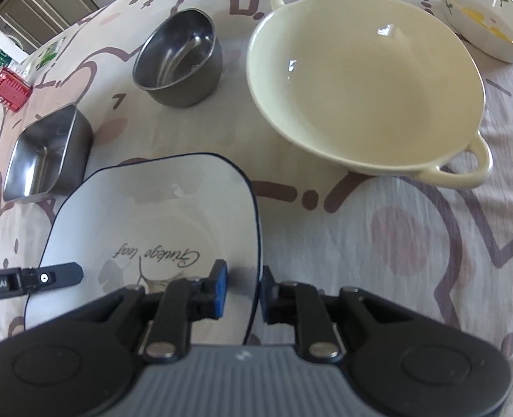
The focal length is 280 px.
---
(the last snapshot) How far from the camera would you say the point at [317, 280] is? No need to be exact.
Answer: 18 cm.
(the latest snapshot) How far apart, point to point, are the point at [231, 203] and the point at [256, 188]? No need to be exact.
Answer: 6 cm.
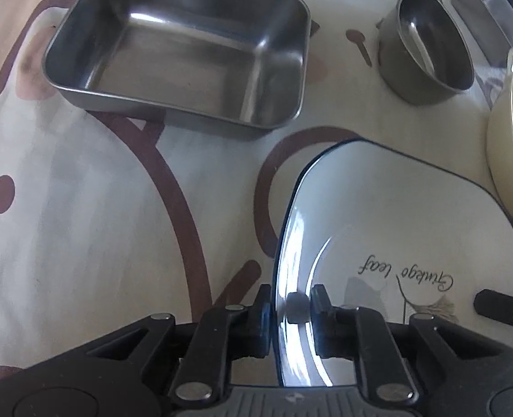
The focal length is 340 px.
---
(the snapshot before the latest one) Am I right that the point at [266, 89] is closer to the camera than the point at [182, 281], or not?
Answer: No.
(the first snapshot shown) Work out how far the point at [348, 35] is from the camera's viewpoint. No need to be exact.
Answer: 21 cm.
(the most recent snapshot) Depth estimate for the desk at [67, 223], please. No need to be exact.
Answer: 16 cm.
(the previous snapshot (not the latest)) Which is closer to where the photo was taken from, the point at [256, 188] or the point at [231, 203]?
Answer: The point at [231, 203].
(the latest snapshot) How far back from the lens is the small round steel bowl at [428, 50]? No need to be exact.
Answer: 26 cm.
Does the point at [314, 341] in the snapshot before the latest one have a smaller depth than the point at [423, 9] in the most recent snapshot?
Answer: Yes.
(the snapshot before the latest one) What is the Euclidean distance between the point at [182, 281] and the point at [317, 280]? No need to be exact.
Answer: 11 cm.
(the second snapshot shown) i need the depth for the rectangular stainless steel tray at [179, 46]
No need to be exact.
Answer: 20 cm.
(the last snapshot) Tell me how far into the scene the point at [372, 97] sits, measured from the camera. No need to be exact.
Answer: 24 cm.
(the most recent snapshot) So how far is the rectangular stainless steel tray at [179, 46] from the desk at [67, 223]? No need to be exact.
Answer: 13 cm.
